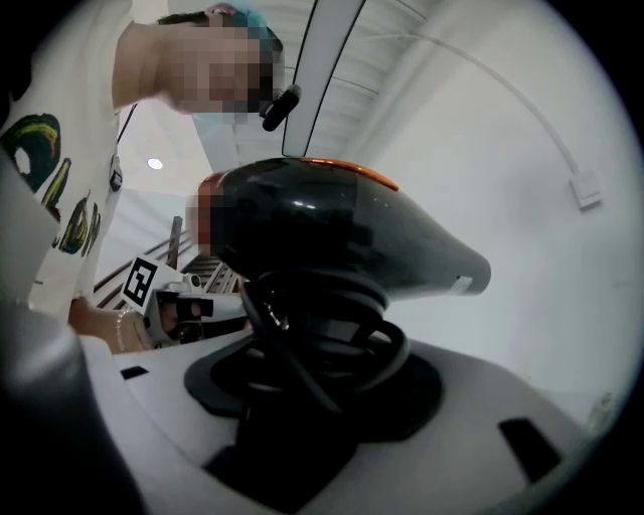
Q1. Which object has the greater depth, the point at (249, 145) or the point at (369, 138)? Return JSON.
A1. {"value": "point at (249, 145)"}

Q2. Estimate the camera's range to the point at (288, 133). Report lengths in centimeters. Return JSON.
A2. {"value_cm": 89.9}

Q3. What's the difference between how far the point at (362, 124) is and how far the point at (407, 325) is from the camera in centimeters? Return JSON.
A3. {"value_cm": 27.8}

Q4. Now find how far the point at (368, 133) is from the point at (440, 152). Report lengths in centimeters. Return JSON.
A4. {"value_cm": 76.6}

